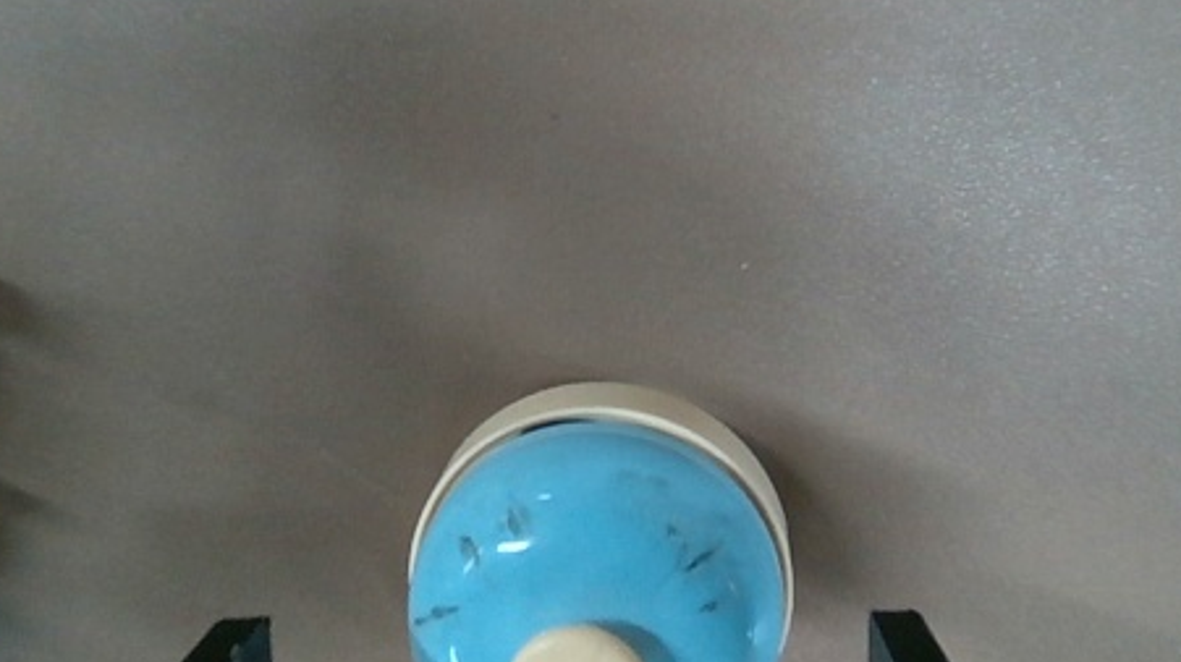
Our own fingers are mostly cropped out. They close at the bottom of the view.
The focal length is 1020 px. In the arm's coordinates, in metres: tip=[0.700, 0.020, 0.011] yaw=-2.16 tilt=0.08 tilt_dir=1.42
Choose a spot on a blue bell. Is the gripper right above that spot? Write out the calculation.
Blue bell: pixel (600, 626)
Going straight down, the gripper lands at: (570, 631)
Offset right in the picture ≈ 0.007 m
Offset up in the picture ≈ 0.012 m
Picture right, in the arm's axes = (cos(yaw), sin(yaw)) = (cos(-2.16), sin(-2.16)) = (-0.556, -0.831)
Picture up, in the arm's axes = (-sin(yaw), cos(yaw)) = (0.831, -0.556)
Move = offset right × picture right + offset up × picture up = 0.007 × (-0.556, -0.831) + 0.012 × (0.831, -0.556) = (0.006, -0.012) m
Target = tip + move = (0.700, 0.020) + (0.006, -0.012) = (0.706, 0.008) m
Length of the move = √(0.006² + (-0.012)²) = 0.013 m
Lined up (within 0.02 m)? 0.013 < 0.02, so yes
